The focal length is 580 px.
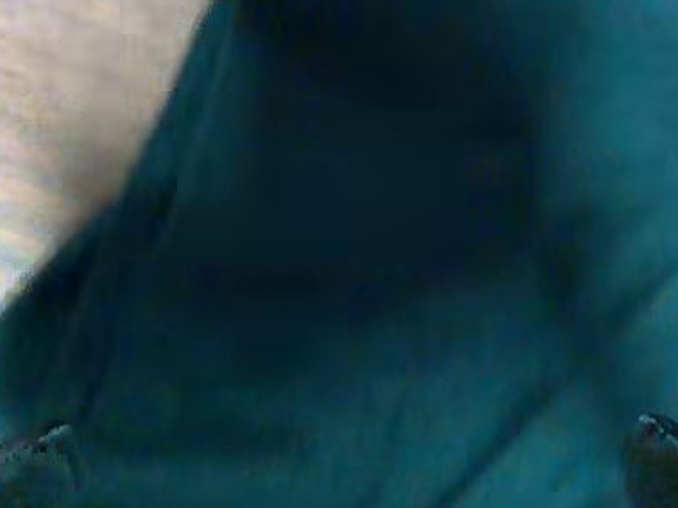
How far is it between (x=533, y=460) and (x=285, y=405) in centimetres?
7.8

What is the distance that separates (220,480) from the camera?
0.15 metres

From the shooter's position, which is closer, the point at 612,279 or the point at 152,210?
the point at 152,210

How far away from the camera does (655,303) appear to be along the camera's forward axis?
19.0 centimetres

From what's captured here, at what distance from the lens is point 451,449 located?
0.17m

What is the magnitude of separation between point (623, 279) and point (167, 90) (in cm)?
15.1

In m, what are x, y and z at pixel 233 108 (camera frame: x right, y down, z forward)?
(-0.028, -0.039, 0.155)

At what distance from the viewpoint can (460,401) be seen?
6.77 inches

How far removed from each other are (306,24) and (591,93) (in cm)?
9.4

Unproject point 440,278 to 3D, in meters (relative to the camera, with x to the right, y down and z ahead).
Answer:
(0.030, 0.007, 0.171)

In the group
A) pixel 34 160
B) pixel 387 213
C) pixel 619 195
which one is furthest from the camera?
pixel 619 195

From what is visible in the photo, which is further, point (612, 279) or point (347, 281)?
point (612, 279)

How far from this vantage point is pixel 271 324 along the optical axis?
15.9cm

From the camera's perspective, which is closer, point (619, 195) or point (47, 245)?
point (47, 245)

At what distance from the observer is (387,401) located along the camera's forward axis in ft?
0.55

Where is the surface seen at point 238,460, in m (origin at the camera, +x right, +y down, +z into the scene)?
(-0.027, 0.055, 0.156)

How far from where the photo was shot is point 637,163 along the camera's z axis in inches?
7.42

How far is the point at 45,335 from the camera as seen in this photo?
14.4 centimetres

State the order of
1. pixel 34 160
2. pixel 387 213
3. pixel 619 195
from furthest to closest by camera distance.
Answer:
pixel 619 195, pixel 387 213, pixel 34 160

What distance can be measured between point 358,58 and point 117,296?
9.2 cm

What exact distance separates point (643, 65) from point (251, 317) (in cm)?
15.0

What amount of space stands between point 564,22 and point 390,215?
0.275ft

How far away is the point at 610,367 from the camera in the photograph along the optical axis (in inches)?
7.26
